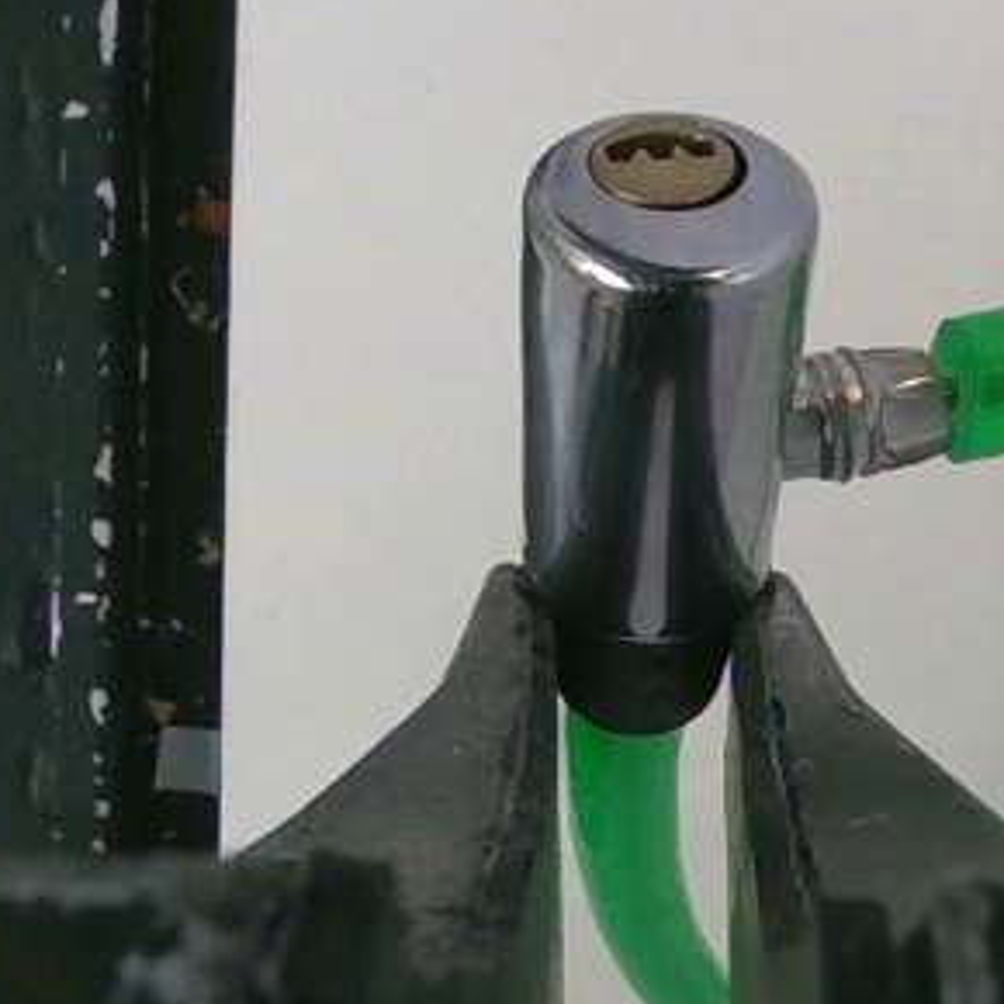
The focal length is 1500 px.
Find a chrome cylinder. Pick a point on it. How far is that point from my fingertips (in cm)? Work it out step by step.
Where the fingertips would meet: at (652, 607), depth: about 14.9 cm
Chrome cylinder: at (673, 216), depth: about 10.7 cm
Ahead = object depth - fingertip depth = 10.7 - 14.9 = -4.2 cm
Right of the fingertips: about 0.2 cm
Down from the fingertips: about -3.3 cm
Distance = sqrt(ahead^2 + right^2 + down^2) = sqrt((-4.2)^2 + 0.2^2 + (-3.3)^2) = 5.3 cm
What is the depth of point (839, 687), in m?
0.110
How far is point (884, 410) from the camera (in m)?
0.124
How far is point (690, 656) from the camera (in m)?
0.131
